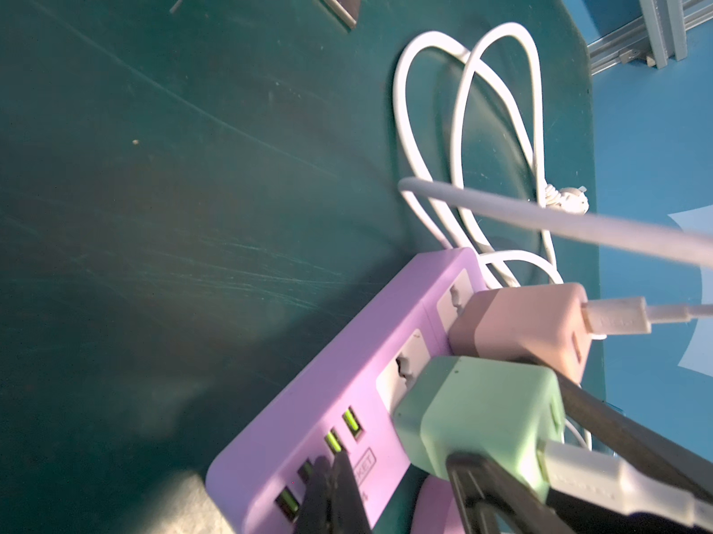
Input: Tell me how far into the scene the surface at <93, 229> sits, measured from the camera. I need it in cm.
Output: 7.9
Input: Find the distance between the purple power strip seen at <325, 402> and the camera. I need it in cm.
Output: 10.1
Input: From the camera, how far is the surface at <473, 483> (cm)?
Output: 9.4
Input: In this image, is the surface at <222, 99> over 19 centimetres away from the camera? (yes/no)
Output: No.
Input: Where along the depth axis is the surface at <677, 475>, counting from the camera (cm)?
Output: 9.1
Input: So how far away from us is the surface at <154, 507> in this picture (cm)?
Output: 8.2
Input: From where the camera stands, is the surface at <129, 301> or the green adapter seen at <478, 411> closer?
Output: surface at <129, 301>
